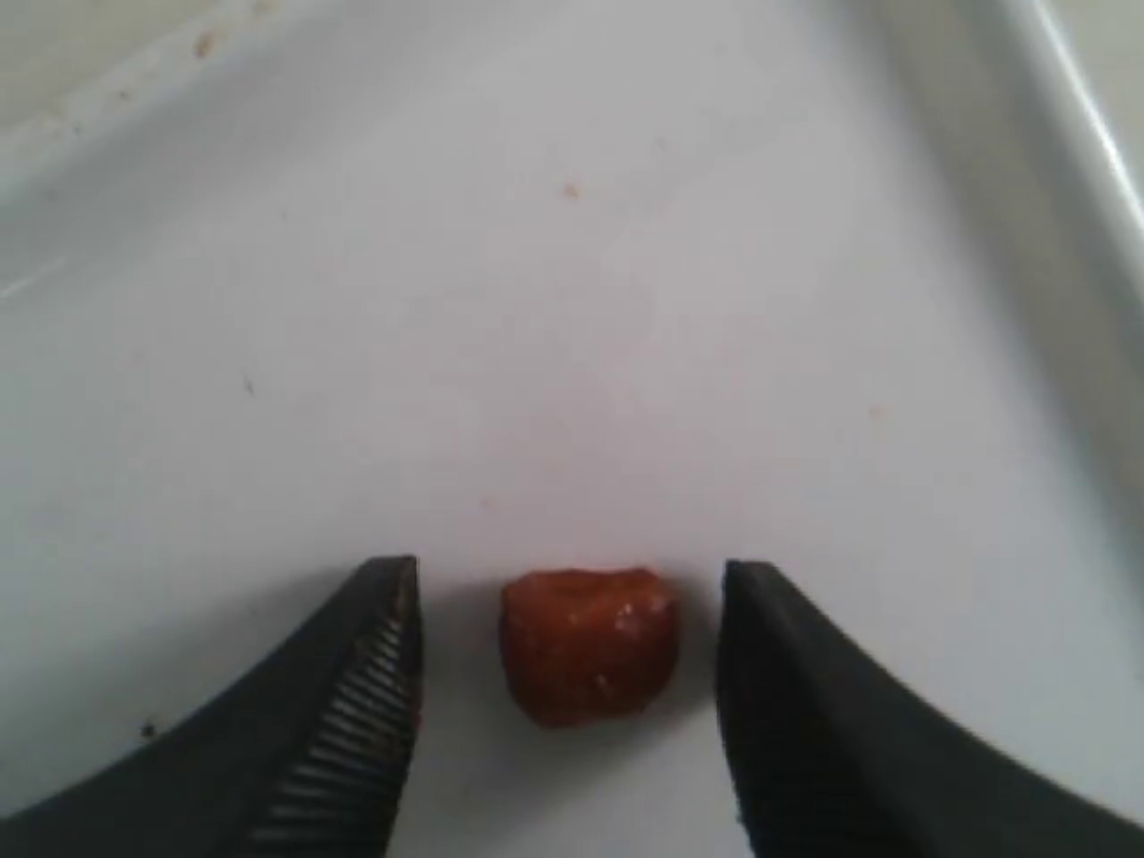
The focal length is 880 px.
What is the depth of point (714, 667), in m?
0.130
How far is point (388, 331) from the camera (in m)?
0.124
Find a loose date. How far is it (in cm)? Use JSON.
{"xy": [587, 640], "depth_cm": 11.1}
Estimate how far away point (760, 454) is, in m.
0.127
